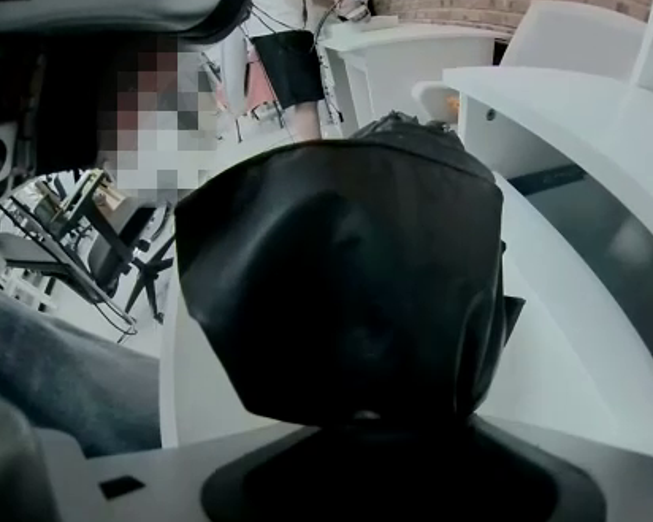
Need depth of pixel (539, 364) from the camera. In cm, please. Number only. 16.6
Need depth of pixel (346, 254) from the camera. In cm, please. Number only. 7.2
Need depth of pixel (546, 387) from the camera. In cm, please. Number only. 15.0
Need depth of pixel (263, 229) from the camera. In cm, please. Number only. 7.3
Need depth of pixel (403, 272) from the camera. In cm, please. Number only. 7.0
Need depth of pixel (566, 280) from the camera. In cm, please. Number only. 16.0
